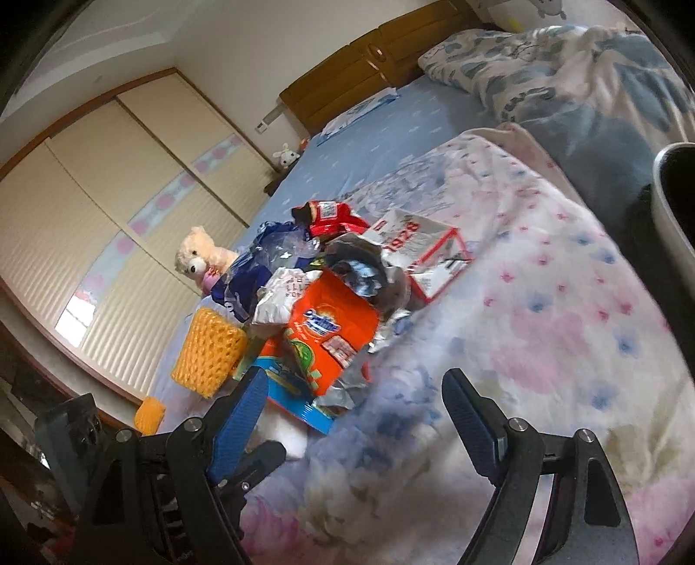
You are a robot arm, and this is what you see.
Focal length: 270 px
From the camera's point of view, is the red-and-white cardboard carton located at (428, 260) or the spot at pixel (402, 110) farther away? The spot at pixel (402, 110).
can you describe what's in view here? it's a bedroom seen at a tilt, with a pile of empty-looking packets, wrappers and a box sitting on a floral sheet. black gripper fingers are in the foreground, and the rim of a dark round container shows at the right edge. behind the pile there's a bed with blue bedding, a wooden headboard, a cream sliding wardrobe and some soft toys.
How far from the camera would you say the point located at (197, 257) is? 575 mm.
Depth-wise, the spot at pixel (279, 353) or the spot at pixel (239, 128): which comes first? The spot at pixel (279, 353).
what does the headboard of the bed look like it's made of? it looks like brown wood.
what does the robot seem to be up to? probably clearing up a pile of trash
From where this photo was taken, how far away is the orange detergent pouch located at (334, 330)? 144 mm.
